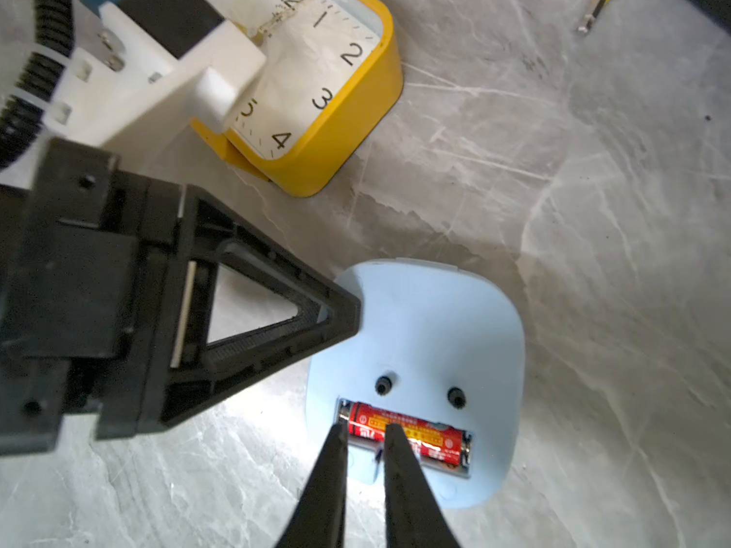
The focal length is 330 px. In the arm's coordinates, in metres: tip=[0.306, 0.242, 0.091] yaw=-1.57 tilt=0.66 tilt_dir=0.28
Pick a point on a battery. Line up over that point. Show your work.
Battery: pixel (440, 443)
Spot straight below the gripper: (386, 403)
Error right in the picture ≈ 0.022 m
Error up in the picture ≈ -0.013 m
Picture right, in the arm's axes = (cos(yaw), sin(yaw)) = (cos(-1.57), sin(-1.57)) = (0.001, -1.000)
Picture up, in the arm's axes = (-sin(yaw), cos(yaw)) = (1.000, 0.001)
Move = error right · picture right + error up · picture up = 0.022 · (0.001, -1.000) + (-0.013) · (1.000, 0.001) = (-0.013, -0.022) m
Goal = tip + move = (0.306, 0.242) + (-0.013, -0.022) = (0.293, 0.220) m
Length of the move = √((-0.013)² + (-0.022)²) = 0.026 m
Lined up already (within 0.02 m)? 0.026 ≥ 0.02, so no
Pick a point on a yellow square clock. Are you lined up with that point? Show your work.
Yellow square clock: pixel (321, 28)
Spot straight below the gripper: (386, 403)
Error right in the picture ≈ -0.035 m
Error up in the picture ≈ 0.177 m
Picture right, in the arm's axes = (cos(yaw), sin(yaw)) = (cos(-1.57), sin(-1.57)) = (0.001, -1.000)
Picture up, in the arm's axes = (-sin(yaw), cos(yaw)) = (1.000, 0.001)
Move = error right · picture right + error up · picture up = -0.035 · (0.001, -1.000) + 0.177 · (1.000, 0.001) = (0.177, 0.035) m
Goal = tip + move = (0.306, 0.242) + (0.177, 0.035) = (0.483, 0.277) m
Length of the move = √(0.177² + 0.035²) = 0.180 m
Lined up (within 0.02 m)? 0.180 ≥ 0.02, so no
